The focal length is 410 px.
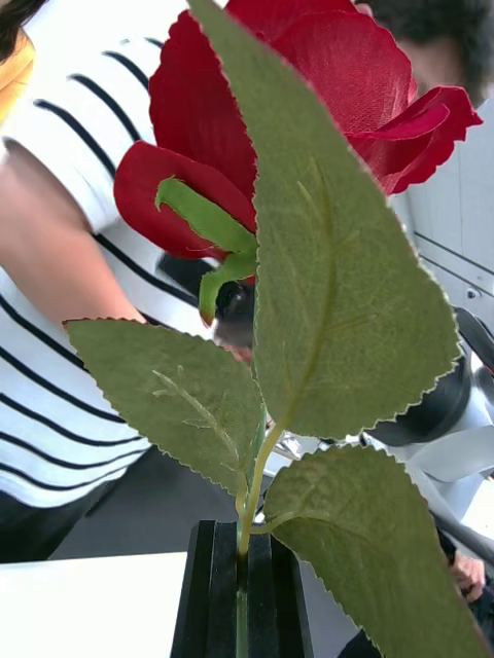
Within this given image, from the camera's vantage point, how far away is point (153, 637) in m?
0.600

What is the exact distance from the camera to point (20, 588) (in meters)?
0.499

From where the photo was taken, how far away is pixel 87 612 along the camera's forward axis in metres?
0.547

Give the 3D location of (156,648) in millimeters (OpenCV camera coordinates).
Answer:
(-129, 471, 588)

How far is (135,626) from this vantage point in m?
0.588

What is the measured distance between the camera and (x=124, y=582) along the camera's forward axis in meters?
0.640

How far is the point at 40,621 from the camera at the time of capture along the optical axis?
0.486 metres

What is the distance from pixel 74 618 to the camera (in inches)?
20.61

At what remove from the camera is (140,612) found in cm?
61.8

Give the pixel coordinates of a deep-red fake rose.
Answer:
(308, 113)

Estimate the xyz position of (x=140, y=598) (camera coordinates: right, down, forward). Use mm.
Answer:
(-166, 432, 639)
